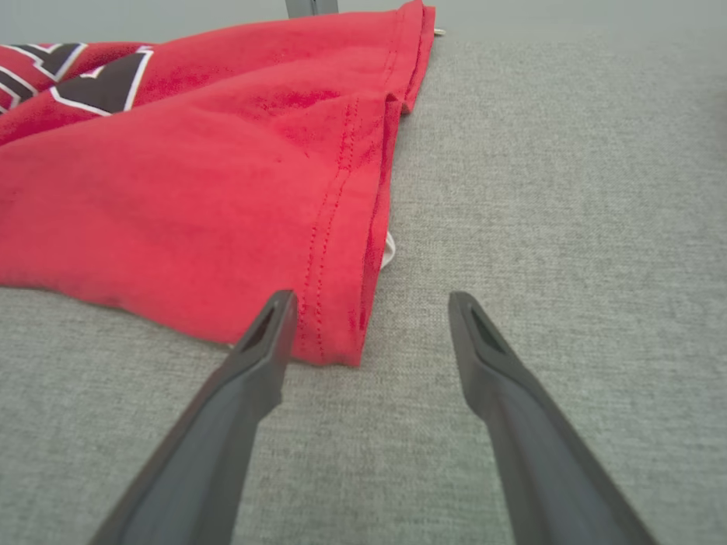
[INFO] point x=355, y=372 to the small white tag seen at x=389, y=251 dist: 4.6 cm.
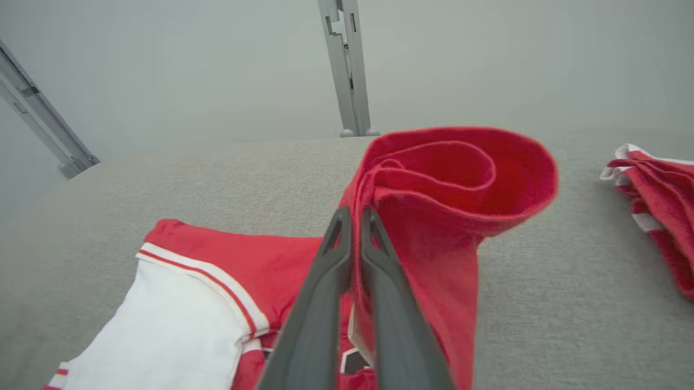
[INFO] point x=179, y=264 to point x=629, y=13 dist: 82.7 cm.
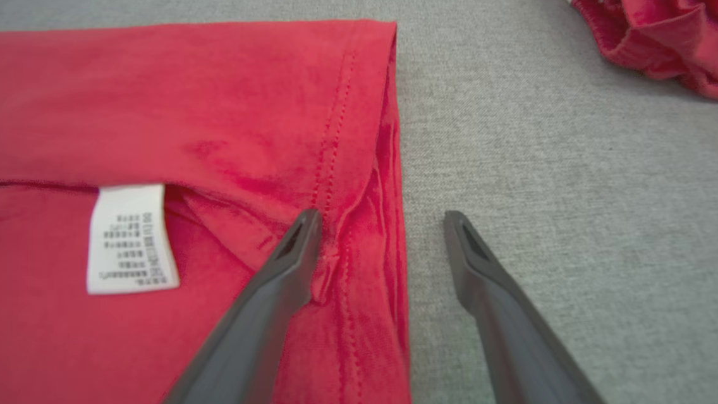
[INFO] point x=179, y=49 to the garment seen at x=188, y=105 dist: 3.1 cm.
